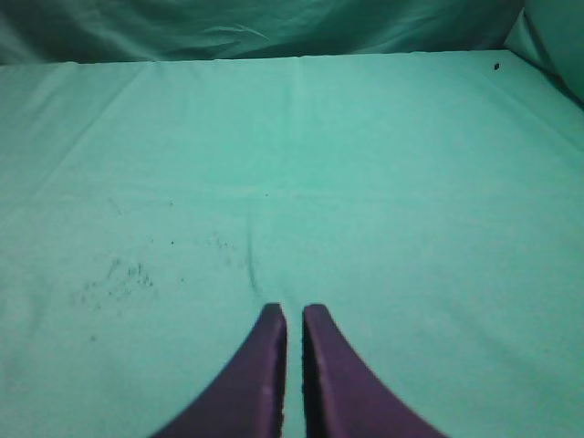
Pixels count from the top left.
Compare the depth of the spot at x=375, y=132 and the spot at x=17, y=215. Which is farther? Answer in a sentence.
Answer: It's the spot at x=375, y=132.
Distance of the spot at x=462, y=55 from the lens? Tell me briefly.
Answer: 645mm from the camera.
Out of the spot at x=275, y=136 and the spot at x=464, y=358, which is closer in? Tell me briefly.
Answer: the spot at x=464, y=358
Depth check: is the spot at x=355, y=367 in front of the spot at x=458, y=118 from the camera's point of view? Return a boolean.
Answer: True
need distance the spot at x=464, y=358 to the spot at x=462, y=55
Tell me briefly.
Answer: Looks like 507mm.
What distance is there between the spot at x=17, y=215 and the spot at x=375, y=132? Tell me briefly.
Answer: Best guess: 355mm.
